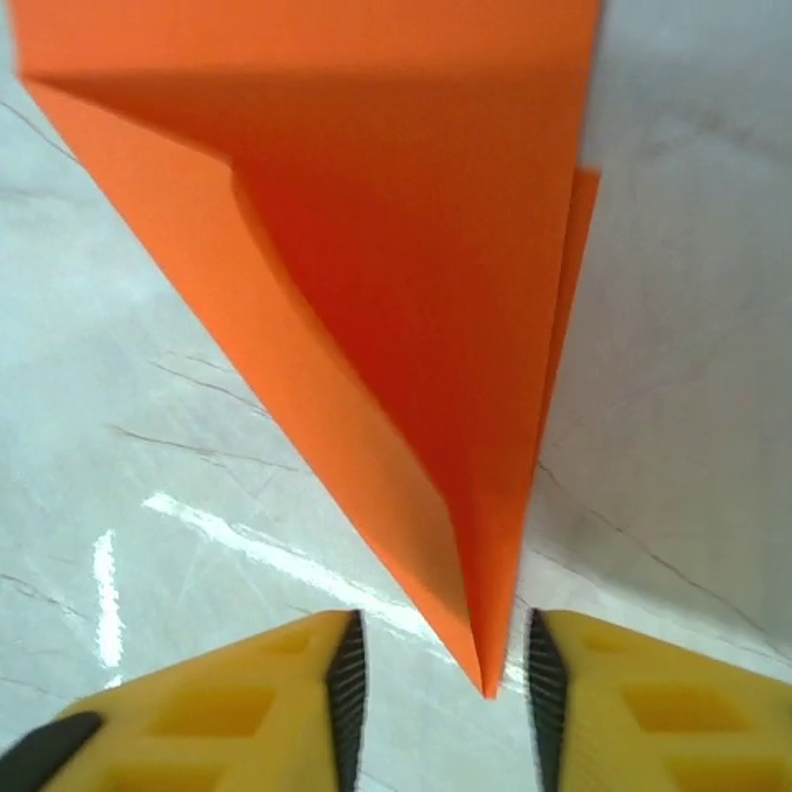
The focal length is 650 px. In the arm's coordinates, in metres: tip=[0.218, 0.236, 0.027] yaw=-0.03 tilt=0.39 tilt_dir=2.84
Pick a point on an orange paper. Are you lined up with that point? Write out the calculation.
Orange paper: at (339, 172)
Going straight down, the gripper lands at: (484, 574)
Offset right in the image ≈ -0.021 m
Offset up in the image ≈ 0.063 m
Image right, in the arm's axes = (cos(yaw), sin(yaw)) = (cos(-0.03), sin(-0.03)) = (1.000, -0.030)
Image up, in the arm's axes = (-sin(yaw), cos(yaw)) = (0.030, 1.000)
Move = offset right * image right + offset up * image up = -0.021 * (1.000, -0.030) + 0.063 * (0.030, 1.000) = (-0.019, 0.064) m
Goal = tip + move = (0.218, 0.236) + (-0.019, 0.064) = (0.199, 0.300) m
Distance to move = sqrt((-0.019)^2 + 0.064^2) = 0.067 m
Lined up (within 0.02 m)? 0.067 >= 0.02, so no
